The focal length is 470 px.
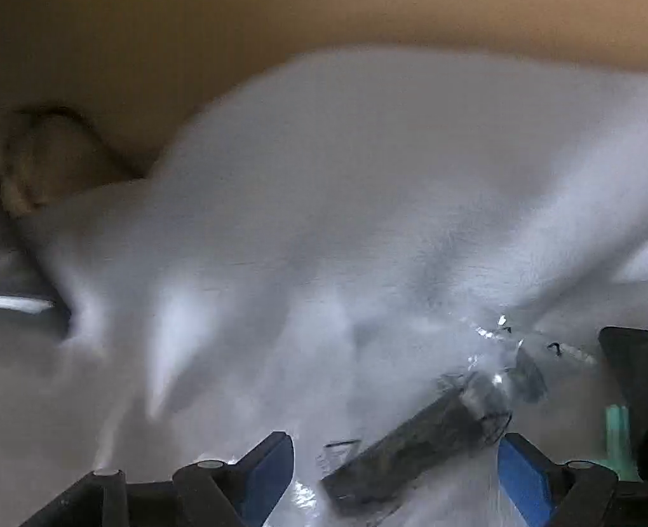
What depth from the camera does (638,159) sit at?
5.60 inches

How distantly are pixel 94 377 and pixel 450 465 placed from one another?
0.181 m

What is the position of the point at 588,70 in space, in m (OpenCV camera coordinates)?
(0.101, -0.081, 0.157)

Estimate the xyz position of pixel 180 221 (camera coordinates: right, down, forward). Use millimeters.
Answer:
(-60, -18, 192)

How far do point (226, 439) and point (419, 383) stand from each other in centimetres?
8.7

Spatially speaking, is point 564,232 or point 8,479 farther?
point 8,479

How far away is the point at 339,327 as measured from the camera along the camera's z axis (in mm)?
192

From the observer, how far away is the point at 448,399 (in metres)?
0.163

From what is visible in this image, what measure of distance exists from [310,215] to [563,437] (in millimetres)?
124

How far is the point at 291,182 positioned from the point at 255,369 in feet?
0.280

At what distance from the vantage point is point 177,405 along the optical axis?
21.2cm

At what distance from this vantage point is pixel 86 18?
0.226m

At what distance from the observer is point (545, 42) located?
0.571 feet

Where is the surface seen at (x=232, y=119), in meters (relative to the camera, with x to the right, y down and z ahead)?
(-0.037, -0.057, 0.179)

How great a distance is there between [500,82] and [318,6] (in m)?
0.092

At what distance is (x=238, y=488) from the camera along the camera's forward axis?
0.301ft

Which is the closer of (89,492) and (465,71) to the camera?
(89,492)

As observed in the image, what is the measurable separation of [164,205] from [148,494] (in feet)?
0.448

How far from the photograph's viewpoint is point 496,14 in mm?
174

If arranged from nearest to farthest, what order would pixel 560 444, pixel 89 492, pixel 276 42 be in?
pixel 89 492
pixel 560 444
pixel 276 42

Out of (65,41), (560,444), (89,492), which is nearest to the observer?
(89,492)

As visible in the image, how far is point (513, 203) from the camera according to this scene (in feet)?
0.525

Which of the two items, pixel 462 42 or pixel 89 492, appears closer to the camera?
pixel 89 492
